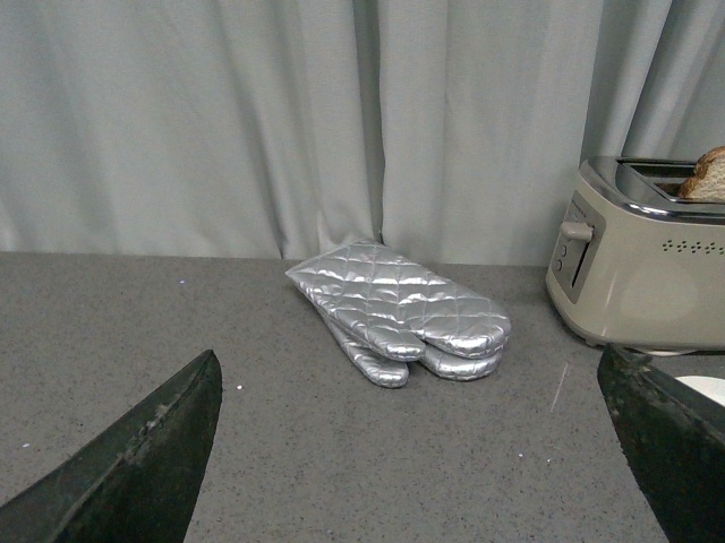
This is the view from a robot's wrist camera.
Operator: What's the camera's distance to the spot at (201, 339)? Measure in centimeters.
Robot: Depth: 53.1cm.
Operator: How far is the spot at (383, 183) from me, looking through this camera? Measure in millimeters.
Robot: It's about 608mm away.
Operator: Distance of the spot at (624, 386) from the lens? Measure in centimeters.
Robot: Depth: 8.9cm.
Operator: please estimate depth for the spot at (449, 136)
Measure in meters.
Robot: I'd say 0.589m.
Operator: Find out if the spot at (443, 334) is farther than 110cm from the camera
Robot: no
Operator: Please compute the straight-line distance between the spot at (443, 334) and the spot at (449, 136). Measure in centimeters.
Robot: Approximately 26.8cm.
